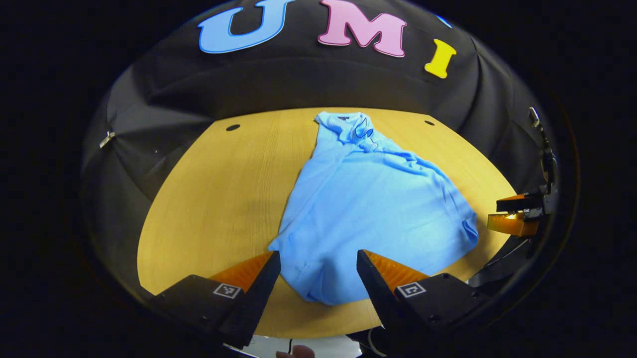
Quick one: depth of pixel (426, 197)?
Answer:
0.240 metres
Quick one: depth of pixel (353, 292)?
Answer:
0.140 metres
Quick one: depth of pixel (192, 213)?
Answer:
0.222 metres
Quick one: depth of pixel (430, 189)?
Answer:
0.252 metres
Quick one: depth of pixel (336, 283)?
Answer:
0.151 metres
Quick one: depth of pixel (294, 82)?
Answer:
0.468 metres
